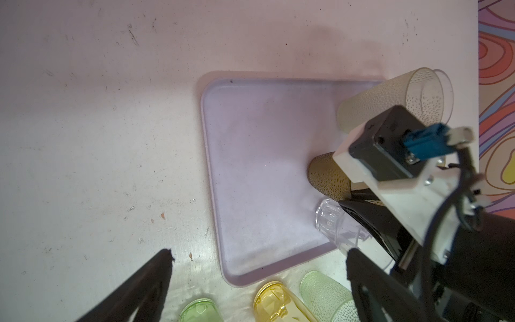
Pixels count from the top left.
The camera defines the axes x right, y up, z backward. What's the position of the pale green dimpled tumbler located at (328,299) relative to it in m?
(0.102, -0.192, -0.263)

